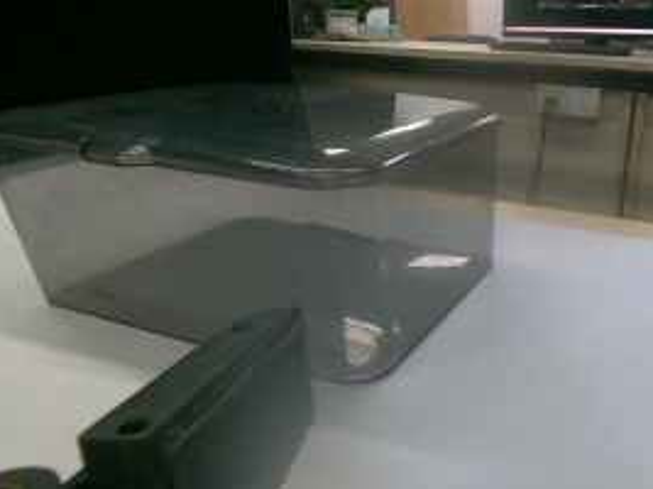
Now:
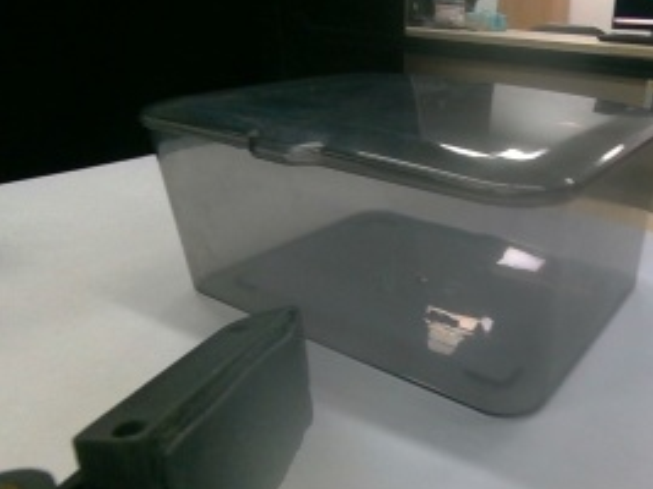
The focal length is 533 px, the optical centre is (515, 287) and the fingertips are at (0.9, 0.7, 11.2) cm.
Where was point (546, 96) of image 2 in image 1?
[402, 98]
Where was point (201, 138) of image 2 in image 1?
[36, 148]
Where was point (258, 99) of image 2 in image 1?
[96, 108]
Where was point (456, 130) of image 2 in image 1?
[287, 127]
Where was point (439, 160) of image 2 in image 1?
[261, 153]
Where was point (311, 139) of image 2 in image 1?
[142, 141]
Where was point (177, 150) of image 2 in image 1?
[16, 163]
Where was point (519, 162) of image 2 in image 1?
[335, 150]
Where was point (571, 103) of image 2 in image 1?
[413, 102]
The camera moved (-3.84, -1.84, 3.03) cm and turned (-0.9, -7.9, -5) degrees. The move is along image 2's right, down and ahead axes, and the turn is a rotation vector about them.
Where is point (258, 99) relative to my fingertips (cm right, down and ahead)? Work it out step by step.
Match in image 1: (96, 108)
Lens distortion: small
Corrected for the turn = (96, 108) rotated by (0.9, 7.9, 5) degrees = (217, 85)
Shift in x = 217 - 258 = -41 px
Pixels from centre = 217 - 515 = -298 px
Depth = (focal length * move right - pixels from centre * move ahead) / shift = (533 * (-3.84) - (-298) * 3.03) / (-41) = (-2046.72 - (-902.94)) / (-41) = -1143.78 / (-41) = 27.9 cm
Right of the camera ~ -13.6 cm
Down from the camera ~ -10.0 cm
Offset = (right, down, depth) - fingertips = (-13.6, -10.0, 27.9) - (0.9, 0.7, 11.2) = (-14.5, -10.7, 16.7) cm
Would closing now pinch that exact spot? no
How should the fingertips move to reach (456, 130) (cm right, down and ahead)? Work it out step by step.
Match in image 1: (287, 127)
Lens distortion: small
Corrected for the turn = (287, 127) rotated by (0.9, 7.9, 5) degrees = (383, 110)
Shift in x = 383 - 456 = -73 px
Pixels from centre = 383 - 515 = -132 px
Depth = (focal length * move right - pixels from centre * move ahead) / shift = (533 * (-3.84) - (-132) * 3.03) / (-73) = (-2046.72 - (-399.96)) / (-73) = -1646.76 / (-73) = 22.6 cm
Right of the camera = (x - centre x) * depth / focal length = (456 - 515) * 22.6 / 533 = -2.5 cm
Down from the camera = (y - centre y) * depth / focal length = (130 - 287) * 22.6 / 533 = -6.7 cm
Offset = (right, down, depth) - fingertips = (-2.5, -6.7, 22.6) - (0.9, 0.7, 11.2) = (-3.4, -7.4, 11.4) cm
Would closing now pinch that exact spot? no
